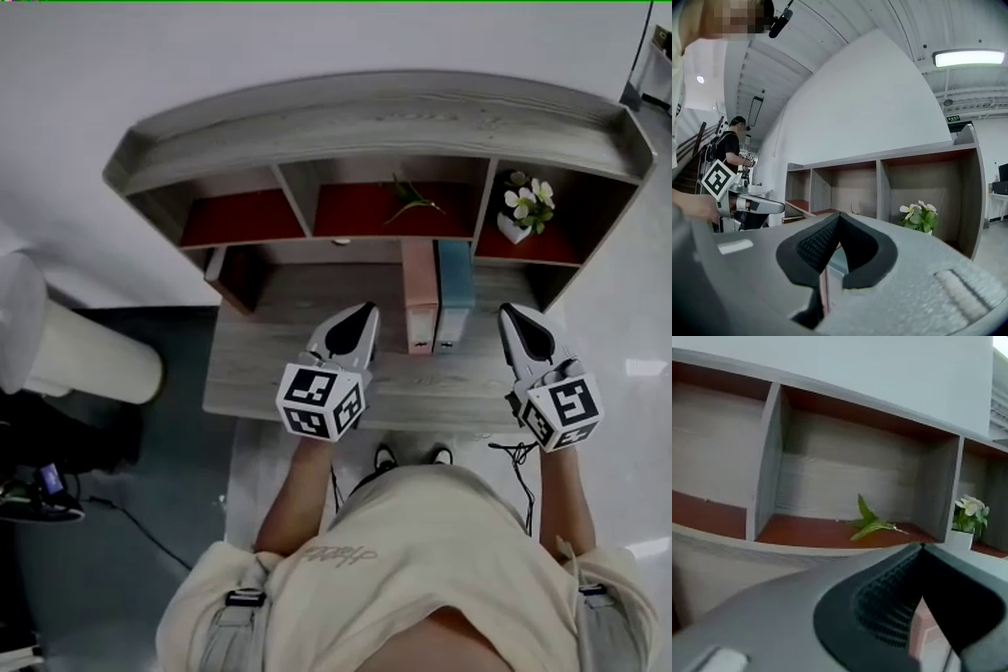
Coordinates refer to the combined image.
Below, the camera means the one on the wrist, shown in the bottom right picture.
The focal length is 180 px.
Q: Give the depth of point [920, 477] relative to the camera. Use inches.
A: 15.6 in
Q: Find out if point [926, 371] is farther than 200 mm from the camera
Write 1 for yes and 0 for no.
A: 1
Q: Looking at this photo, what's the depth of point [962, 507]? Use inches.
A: 13.4 in
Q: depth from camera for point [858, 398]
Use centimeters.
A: 23.2 cm
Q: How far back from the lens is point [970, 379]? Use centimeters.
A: 36.4 cm
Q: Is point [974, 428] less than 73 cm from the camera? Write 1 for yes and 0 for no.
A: 1
